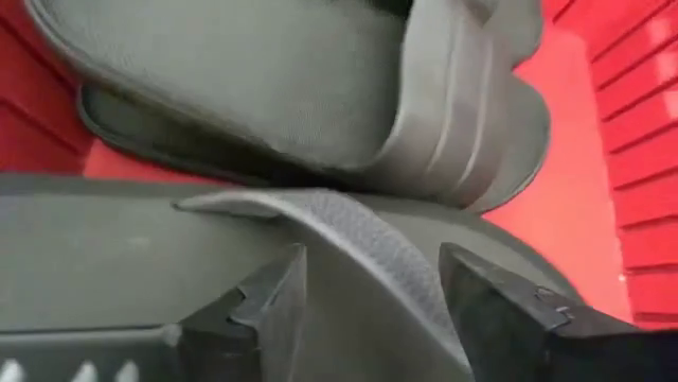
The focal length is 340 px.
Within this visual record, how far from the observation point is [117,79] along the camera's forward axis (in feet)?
0.42

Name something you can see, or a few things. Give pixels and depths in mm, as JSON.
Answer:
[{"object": "slide", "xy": [139, 266], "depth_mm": 130}, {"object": "bin", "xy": [636, 127], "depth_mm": 253}]

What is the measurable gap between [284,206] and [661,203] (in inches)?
10.29

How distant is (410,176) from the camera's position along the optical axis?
147mm

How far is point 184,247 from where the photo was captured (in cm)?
13.5

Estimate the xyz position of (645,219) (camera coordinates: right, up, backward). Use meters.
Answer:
(0.212, -0.017, -0.237)

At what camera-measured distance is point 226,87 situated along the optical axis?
13.8 cm

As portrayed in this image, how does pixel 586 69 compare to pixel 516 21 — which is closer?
pixel 516 21

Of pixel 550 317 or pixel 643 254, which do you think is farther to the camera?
pixel 643 254

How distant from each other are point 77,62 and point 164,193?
0.187ft

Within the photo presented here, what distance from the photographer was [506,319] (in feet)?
0.23

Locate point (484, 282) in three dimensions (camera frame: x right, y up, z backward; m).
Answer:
(0.033, -0.020, -0.078)

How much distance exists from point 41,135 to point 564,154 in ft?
1.13

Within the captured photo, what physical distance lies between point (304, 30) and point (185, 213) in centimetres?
9.7

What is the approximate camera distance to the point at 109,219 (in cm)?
13.6

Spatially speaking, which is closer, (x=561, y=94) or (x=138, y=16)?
(x=138, y=16)

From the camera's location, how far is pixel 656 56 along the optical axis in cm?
24.5

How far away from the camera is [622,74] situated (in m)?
0.27
